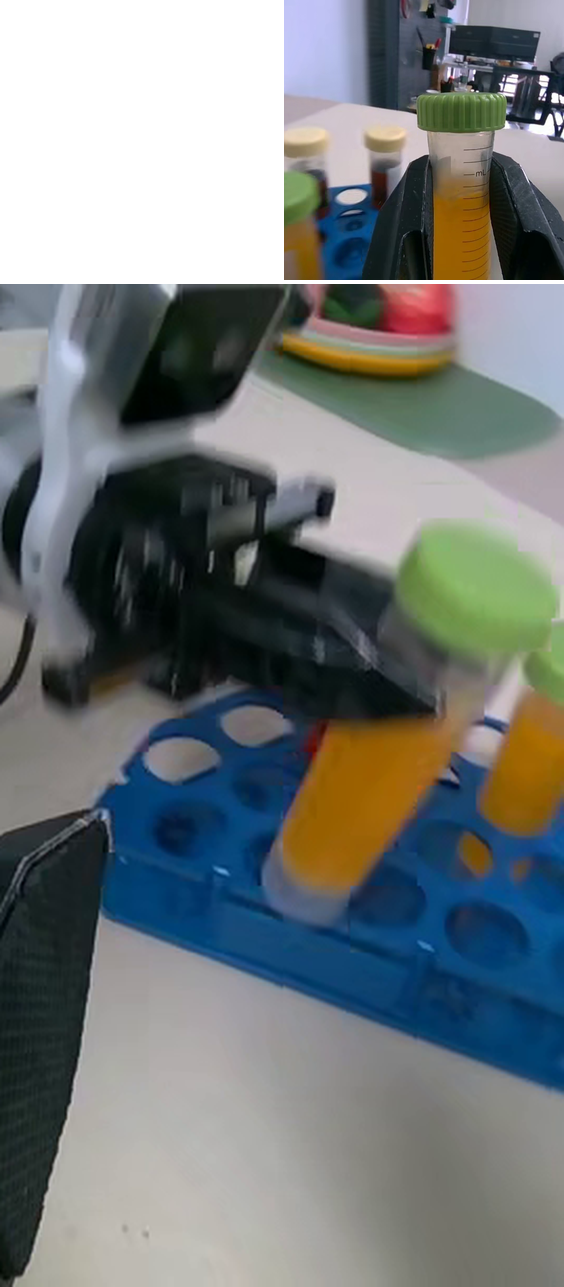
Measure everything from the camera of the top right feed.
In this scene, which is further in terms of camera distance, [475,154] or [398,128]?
[398,128]

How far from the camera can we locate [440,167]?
0.09m

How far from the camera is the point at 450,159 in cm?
8.1

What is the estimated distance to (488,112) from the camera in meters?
0.07

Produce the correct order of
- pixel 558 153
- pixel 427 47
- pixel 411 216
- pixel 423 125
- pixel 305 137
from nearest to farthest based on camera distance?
1. pixel 411 216
2. pixel 423 125
3. pixel 305 137
4. pixel 558 153
5. pixel 427 47

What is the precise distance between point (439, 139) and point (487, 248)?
0.05 meters

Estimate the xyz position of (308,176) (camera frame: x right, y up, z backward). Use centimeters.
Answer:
(-6.4, -2.0, -13.1)

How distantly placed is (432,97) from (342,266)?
0.14 meters

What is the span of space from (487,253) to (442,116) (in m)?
0.06

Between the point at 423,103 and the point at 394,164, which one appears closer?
the point at 423,103

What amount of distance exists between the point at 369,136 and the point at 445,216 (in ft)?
0.38

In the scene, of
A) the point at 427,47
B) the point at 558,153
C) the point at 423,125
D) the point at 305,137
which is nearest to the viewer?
the point at 423,125

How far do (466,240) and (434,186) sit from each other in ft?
0.08

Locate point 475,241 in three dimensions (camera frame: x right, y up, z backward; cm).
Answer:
(2.0, -4.0, -9.0)

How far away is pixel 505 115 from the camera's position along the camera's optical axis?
0.264ft

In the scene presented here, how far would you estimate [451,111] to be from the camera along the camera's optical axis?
2.86 inches

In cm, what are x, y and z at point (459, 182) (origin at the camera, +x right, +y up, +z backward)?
(1.3, -1.5, -8.3)

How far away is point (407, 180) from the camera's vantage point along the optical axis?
0.08m

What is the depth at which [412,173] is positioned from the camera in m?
0.08

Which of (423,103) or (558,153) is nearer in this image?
(423,103)

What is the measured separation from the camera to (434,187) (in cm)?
9.0

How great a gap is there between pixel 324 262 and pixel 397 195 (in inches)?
4.92

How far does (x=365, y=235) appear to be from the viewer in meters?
0.18
